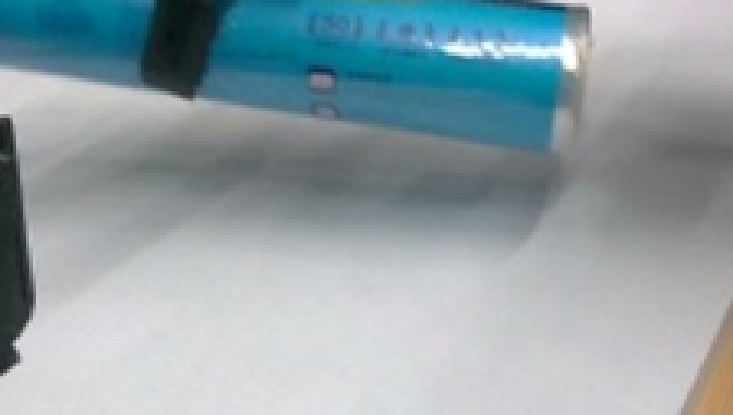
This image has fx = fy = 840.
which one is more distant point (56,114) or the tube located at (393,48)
point (56,114)
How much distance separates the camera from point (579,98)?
30.7 centimeters
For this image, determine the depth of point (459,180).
39.6 centimeters
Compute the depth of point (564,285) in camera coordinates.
32.7 centimeters
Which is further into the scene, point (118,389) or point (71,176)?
point (71,176)
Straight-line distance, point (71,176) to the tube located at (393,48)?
20.8 centimeters
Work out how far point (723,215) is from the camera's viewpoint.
35.3 centimeters
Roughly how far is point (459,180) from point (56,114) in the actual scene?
25.4 centimeters
